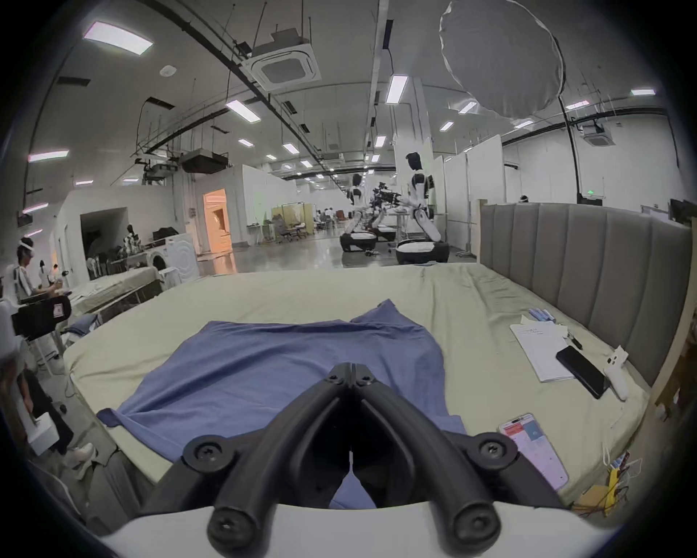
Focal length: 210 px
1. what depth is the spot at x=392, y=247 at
About 436 centimetres
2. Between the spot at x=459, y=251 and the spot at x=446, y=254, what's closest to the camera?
The spot at x=446, y=254
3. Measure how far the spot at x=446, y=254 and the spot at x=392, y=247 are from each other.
About 194 centimetres
